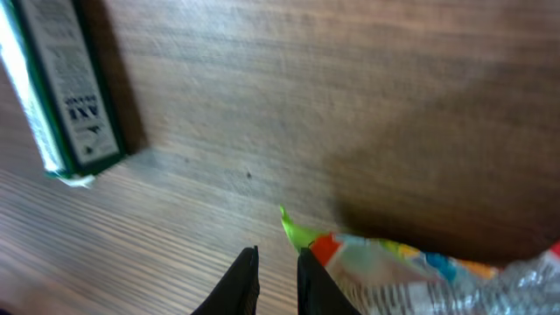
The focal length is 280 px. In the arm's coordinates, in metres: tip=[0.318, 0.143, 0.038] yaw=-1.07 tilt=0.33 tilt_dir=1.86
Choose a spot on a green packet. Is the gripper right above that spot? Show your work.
Green packet: pixel (59, 84)
Going straight down, the gripper lands at: (310, 194)
Offset right in the image ≈ -0.123 m
Offset up in the image ≈ 0.050 m
Image right, in the arm's axes = (cos(yaw), sin(yaw)) = (cos(-1.07), sin(-1.07)) = (0.480, -0.877)
Image up, in the arm's axes = (-sin(yaw), cos(yaw)) = (0.877, 0.480)
Move = offset right × image right + offset up × image up = -0.123 × (0.480, -0.877) + 0.050 × (0.877, 0.480) = (-0.015, 0.132) m
Goal = tip + move = (0.318, 0.143) + (-0.015, 0.132) = (0.303, 0.275) m
Length of the move = √((-0.015)² + 0.132²) = 0.133 m
Lined up (within 0.02 m)? 0.133 ≥ 0.02, so no
